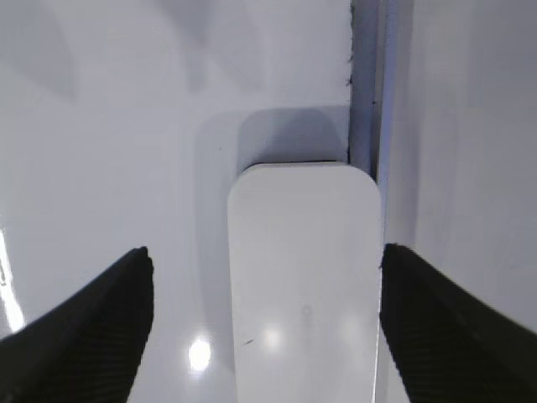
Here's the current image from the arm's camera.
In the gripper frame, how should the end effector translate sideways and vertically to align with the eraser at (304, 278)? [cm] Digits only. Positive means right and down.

(1.7, 3.5)

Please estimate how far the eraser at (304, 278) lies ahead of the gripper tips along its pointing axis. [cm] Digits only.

4.3

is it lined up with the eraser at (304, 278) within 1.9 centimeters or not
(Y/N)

N

